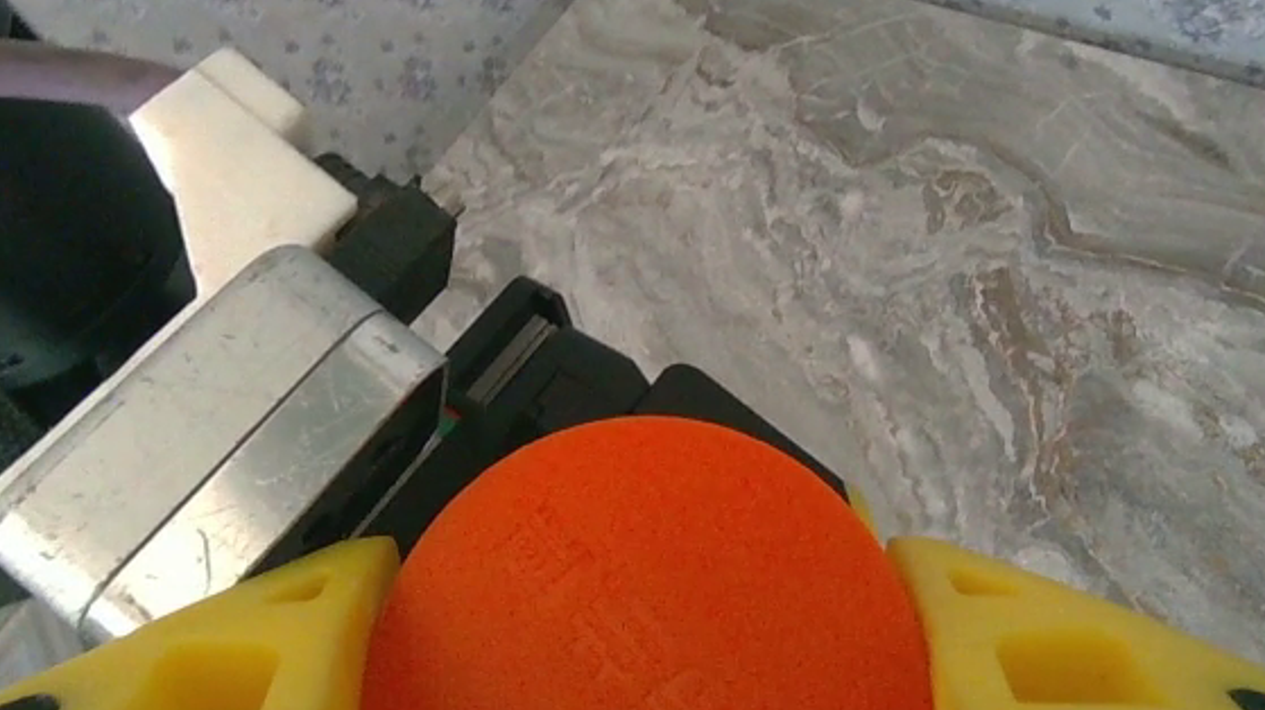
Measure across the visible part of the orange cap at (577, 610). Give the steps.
Physical size ≈ 4.6 cm
Endpoints: (385, 610), (913, 610)
Size in pixels = 913 - 385 = 528 px
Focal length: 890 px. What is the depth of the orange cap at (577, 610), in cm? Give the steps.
Distance from the camera = focal length × physical size / size in pixels = 890 × 4.6 / 528 = 7.8 cm
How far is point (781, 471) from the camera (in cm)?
8.4
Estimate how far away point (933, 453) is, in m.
0.483
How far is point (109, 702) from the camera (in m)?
0.067
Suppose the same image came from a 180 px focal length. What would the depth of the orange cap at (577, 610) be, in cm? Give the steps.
Distance from the camera = focal length × physical size / size in pixels = 180 × 4.6 / 528 = 1.6 cm
